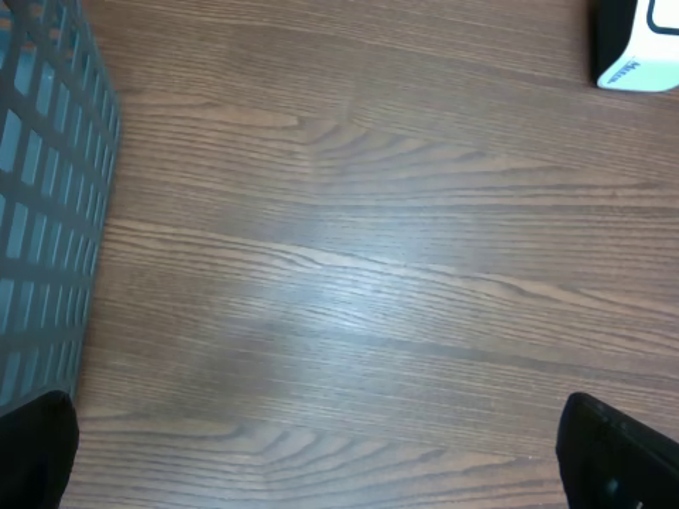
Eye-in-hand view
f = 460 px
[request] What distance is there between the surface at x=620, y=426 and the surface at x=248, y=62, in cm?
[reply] 43.7cm
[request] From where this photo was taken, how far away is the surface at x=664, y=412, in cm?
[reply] 45.6cm
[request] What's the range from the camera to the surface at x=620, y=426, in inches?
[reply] 3.1in
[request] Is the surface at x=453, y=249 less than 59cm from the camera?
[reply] yes
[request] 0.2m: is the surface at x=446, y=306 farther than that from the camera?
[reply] yes
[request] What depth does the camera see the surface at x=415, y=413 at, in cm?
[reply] 41.8cm
